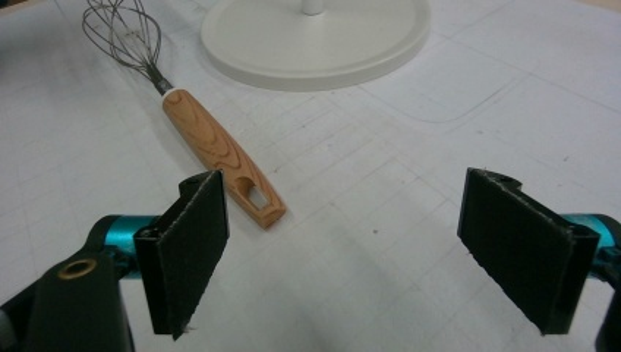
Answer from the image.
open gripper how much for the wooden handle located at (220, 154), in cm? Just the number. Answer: 2.0
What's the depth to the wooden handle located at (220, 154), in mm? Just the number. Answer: 177
